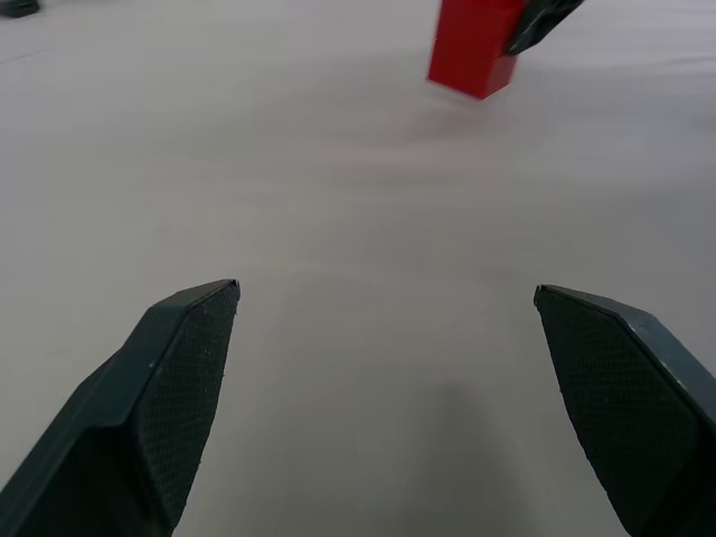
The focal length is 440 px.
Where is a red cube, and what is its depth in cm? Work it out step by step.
Position in the image: (471, 64)
Endpoints: (436, 37), (505, 49)
Size in pixels = sqrt((505 - 436)^2 + (49 - 37)^2) = 70 px
Actual size ≈ 3.5 cm
Distance = focal length * actual size / size in pixels = 440 * 3.5 / 70 = 22.0 cm
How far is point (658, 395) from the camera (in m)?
0.06
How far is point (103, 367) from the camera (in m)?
0.06
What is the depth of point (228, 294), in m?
0.10
